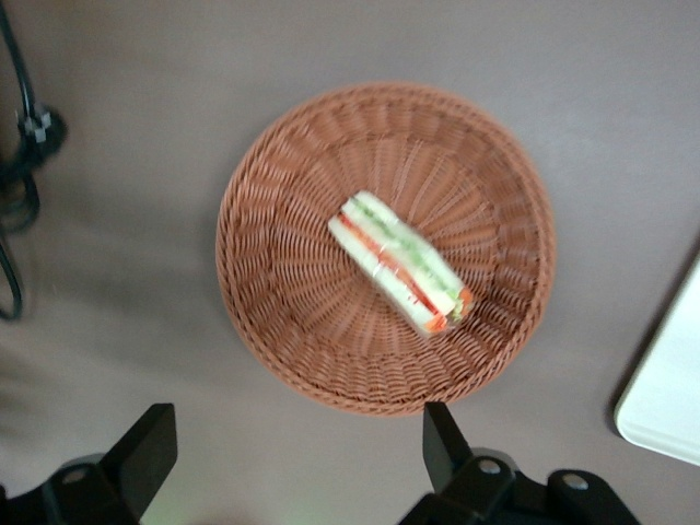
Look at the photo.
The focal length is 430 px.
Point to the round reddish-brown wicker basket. 284,329
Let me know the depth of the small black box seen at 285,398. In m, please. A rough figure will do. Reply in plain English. I can't answer that: there isn't a small black box in the photo.
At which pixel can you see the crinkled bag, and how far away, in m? I don't see a crinkled bag.
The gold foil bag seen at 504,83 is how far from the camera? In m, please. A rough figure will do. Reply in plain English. There isn't a gold foil bag in this view.
